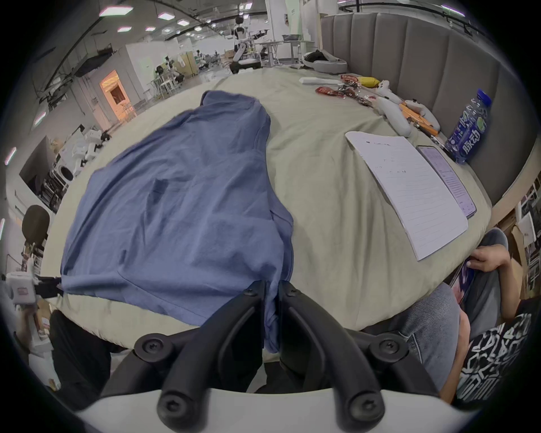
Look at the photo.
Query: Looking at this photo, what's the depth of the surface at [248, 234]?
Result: 14.7 centimetres or so.
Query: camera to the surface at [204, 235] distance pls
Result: About 15.2 centimetres from the camera.
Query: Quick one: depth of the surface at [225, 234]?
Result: It's 15.0 centimetres away.
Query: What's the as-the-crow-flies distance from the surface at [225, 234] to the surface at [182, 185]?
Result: approx 11.9 centimetres
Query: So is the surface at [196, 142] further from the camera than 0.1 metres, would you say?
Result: yes
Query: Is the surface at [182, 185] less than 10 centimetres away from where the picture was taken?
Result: no
